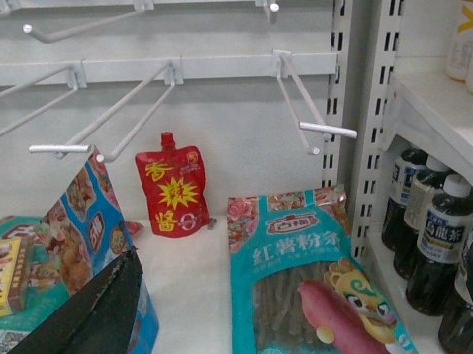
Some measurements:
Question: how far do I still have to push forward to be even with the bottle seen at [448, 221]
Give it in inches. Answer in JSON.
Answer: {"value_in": 12.3}

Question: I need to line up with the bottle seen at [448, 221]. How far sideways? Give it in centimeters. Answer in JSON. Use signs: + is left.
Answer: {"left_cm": -21.9}

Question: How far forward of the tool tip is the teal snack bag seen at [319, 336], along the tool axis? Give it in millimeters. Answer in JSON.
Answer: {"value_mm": 197}

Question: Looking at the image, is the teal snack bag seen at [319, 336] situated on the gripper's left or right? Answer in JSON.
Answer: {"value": "right"}

